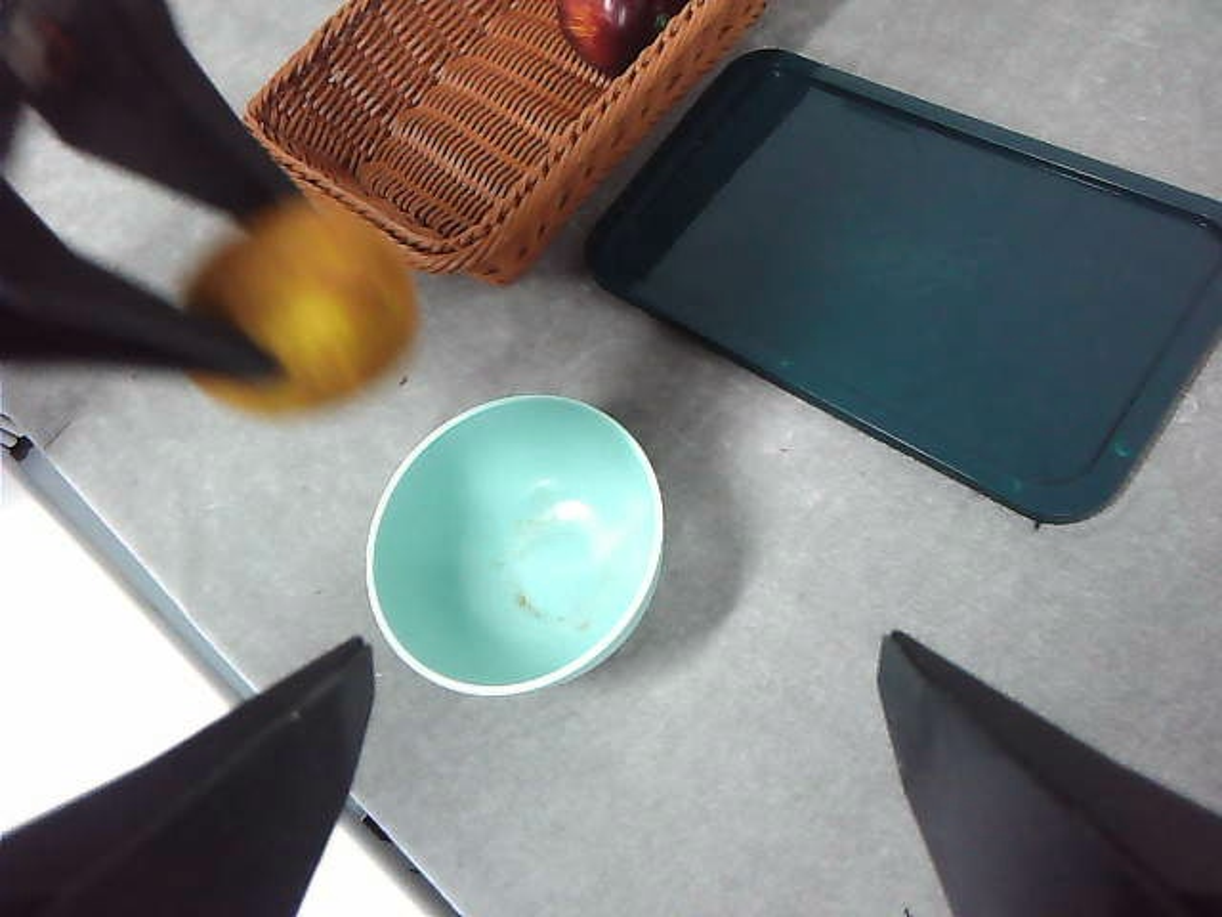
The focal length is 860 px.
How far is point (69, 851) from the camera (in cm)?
7.2
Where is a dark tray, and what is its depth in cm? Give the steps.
Location: (917, 268)
Edge pixels: (678, 124), (1183, 392)
Size in the image = √((1183 − 678)² + (392 − 124)²) = 572 px
Actual size ≈ 27.1 cm
Distance from the camera = focal length × actual size ÷ size in the image = 860 × 27.1 ÷ 572 = 40.7 cm
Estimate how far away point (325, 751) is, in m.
0.10
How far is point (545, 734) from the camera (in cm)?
35.3
